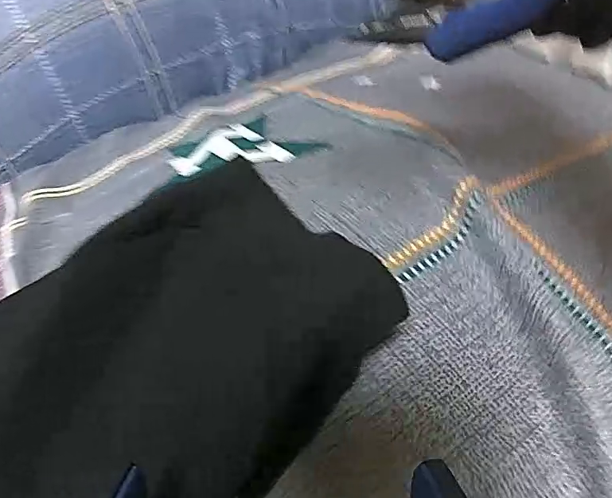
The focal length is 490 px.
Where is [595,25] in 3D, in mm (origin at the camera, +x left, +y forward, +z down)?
(-111, 152, -92)

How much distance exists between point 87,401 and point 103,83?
0.321m

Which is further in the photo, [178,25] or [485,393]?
[178,25]

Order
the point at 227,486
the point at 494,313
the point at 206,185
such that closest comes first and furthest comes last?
the point at 227,486 → the point at 494,313 → the point at 206,185

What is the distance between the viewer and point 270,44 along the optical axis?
1.542ft

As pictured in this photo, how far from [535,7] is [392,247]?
123 mm

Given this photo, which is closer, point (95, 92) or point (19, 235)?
point (19, 235)

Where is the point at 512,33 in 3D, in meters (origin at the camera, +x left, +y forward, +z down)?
(-0.084, 0.175, -0.091)

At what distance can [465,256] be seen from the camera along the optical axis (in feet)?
0.692

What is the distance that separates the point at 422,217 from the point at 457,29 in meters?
0.090

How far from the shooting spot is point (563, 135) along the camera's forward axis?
0.929 ft

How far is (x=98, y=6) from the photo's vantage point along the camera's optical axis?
362 millimetres

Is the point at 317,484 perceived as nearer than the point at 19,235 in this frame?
Yes

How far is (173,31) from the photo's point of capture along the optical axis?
1.334 ft

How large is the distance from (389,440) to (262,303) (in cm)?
6.6

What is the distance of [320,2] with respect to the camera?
0.480 m

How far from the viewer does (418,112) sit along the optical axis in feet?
1.000

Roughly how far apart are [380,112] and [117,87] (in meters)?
0.236

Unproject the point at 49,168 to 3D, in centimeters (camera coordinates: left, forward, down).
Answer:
(20.1, 35.1, -7.1)

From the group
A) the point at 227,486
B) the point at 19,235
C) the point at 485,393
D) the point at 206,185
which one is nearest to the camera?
the point at 227,486

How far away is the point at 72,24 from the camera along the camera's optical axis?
354 mm

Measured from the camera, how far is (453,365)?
0.175 m
